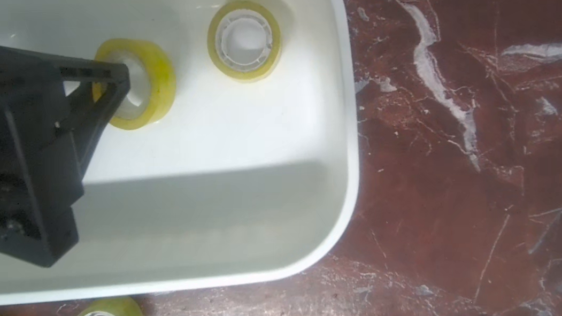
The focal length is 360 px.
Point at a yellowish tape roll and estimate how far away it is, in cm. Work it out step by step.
Position in the image: (147, 103)
Edge pixels: (128, 39), (148, 123)
Size in the image = sqrt((148 - 128)^2 + (123 - 39)^2) = 86 px
Physical size: about 4.8 cm
Distance = focal length * physical size / size in the image = 360 * 4.8 / 86 = 20.1 cm
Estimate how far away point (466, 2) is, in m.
0.238
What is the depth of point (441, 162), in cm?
24.3
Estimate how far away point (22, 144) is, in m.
0.116
